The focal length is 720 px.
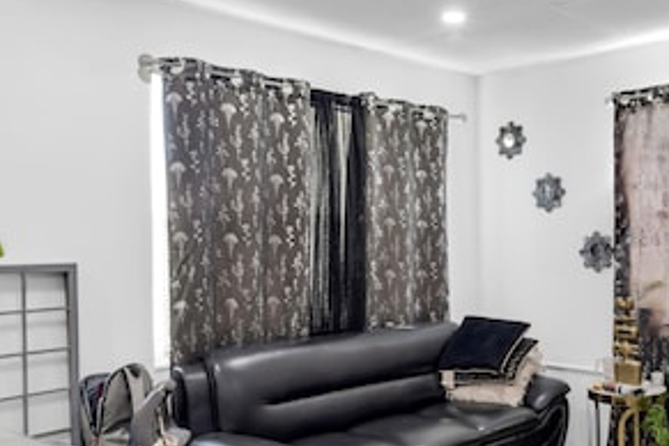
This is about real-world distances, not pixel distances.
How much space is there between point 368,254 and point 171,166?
4.34 ft

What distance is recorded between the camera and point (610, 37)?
161 inches

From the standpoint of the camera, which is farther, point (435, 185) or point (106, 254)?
point (435, 185)

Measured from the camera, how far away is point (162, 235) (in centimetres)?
380

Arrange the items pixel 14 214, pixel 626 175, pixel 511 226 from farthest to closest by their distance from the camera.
pixel 511 226 → pixel 626 175 → pixel 14 214

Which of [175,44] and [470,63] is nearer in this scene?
[175,44]

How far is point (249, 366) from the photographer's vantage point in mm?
3621

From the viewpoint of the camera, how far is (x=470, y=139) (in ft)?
17.0

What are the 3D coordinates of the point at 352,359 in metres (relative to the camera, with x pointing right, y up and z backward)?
(0.12, -0.75, -3.98)

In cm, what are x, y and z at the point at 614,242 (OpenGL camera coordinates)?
(173, -12, -422)

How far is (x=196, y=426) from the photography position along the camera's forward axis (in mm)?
3478

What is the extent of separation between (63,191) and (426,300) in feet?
7.49

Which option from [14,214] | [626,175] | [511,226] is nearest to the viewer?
[14,214]

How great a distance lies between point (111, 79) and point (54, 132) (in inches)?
14.5

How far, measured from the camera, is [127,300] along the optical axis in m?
3.65

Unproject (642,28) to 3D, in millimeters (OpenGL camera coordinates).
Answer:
(1758, 1115, -3884)

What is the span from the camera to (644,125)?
13.4 ft

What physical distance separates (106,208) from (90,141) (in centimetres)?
31

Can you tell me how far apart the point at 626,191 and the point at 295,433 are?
237 centimetres

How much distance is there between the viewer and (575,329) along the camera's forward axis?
4.51 metres

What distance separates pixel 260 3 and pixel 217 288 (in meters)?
1.45

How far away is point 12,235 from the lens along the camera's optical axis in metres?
3.32

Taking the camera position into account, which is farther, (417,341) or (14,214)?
(417,341)
